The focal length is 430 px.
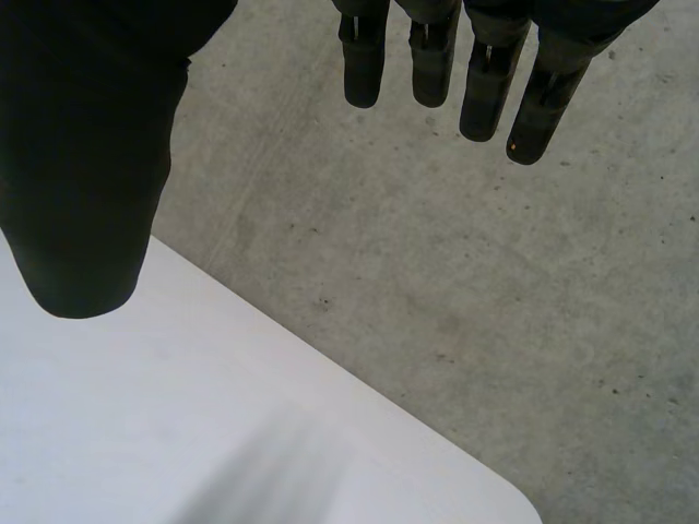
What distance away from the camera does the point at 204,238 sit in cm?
74.6

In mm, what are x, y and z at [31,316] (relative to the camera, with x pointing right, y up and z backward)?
(-309, -57, -419)

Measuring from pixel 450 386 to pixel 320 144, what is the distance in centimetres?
43.4

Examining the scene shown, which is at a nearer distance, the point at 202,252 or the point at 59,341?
the point at 59,341

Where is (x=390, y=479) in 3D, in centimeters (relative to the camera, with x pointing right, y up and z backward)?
(5.3, -26.0, -50.3)

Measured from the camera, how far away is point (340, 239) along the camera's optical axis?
691mm

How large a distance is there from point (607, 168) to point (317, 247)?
438mm

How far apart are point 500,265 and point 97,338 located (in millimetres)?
531

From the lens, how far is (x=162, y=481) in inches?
13.27

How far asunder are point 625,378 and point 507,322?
0.182 m

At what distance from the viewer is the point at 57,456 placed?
310mm

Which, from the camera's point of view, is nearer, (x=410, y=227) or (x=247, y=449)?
(x=247, y=449)

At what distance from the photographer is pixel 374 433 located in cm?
57.4

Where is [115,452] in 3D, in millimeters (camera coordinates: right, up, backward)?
(-182, -154, -338)

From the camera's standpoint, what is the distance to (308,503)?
398 millimetres

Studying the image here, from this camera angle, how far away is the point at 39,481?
289 millimetres

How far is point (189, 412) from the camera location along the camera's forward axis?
42.1 cm

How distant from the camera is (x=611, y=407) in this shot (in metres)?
0.626

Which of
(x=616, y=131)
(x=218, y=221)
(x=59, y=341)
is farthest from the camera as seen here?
(x=218, y=221)

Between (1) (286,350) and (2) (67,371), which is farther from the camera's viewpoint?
(1) (286,350)

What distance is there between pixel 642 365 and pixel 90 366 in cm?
70.0

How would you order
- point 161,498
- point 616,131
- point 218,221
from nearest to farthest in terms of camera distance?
point 161,498 → point 616,131 → point 218,221

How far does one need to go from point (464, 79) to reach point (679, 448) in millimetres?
614
